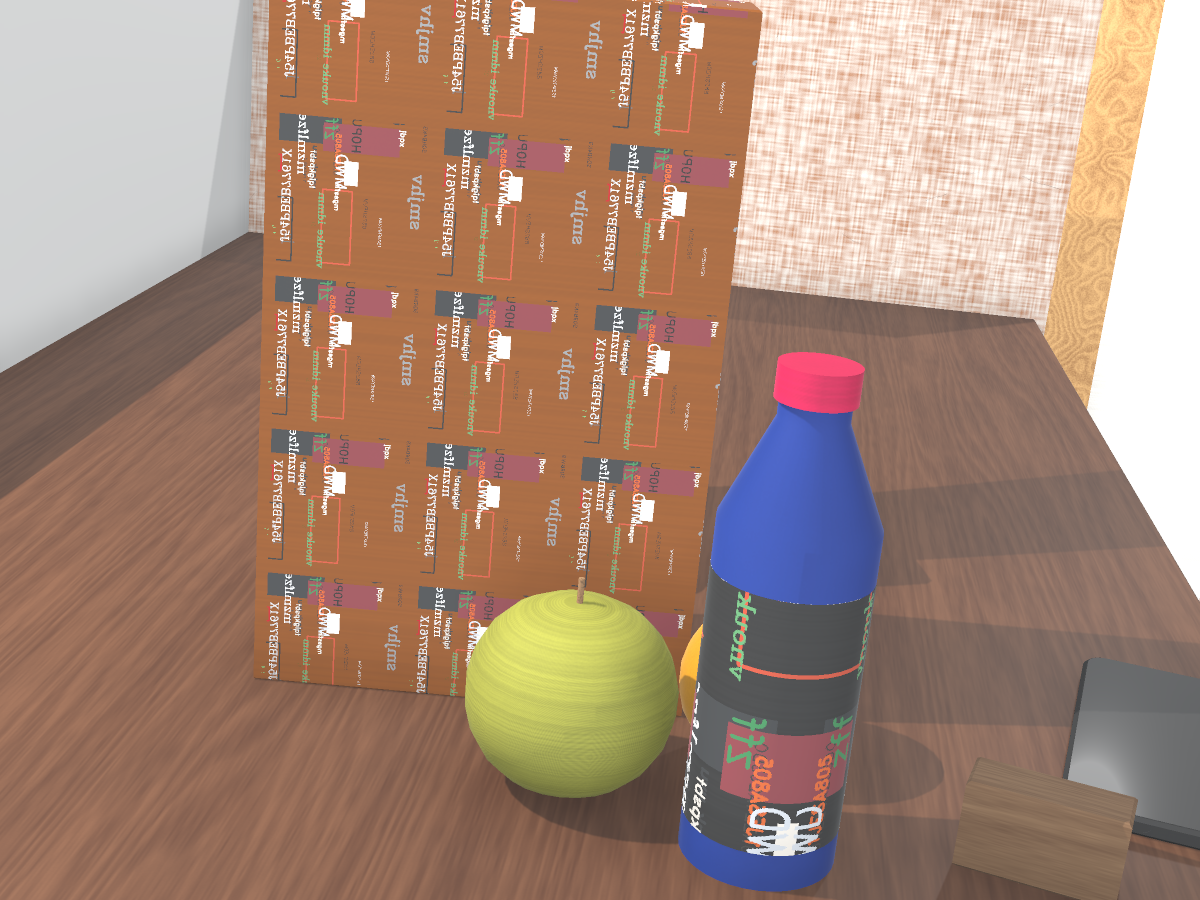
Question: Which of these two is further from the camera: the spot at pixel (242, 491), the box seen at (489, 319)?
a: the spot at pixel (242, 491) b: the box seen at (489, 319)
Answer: a: the spot at pixel (242, 491)

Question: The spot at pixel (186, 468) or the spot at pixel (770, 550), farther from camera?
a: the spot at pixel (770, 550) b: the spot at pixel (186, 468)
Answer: b: the spot at pixel (186, 468)

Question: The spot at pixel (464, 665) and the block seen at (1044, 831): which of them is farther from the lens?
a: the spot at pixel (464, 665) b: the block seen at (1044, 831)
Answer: a: the spot at pixel (464, 665)

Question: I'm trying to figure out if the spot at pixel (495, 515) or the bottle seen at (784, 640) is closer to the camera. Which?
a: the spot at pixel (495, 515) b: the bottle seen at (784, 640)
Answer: b: the bottle seen at (784, 640)

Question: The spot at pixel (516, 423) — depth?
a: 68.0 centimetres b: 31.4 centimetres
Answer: a: 68.0 centimetres

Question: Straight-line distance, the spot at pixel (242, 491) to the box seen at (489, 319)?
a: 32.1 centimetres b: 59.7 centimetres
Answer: a: 32.1 centimetres

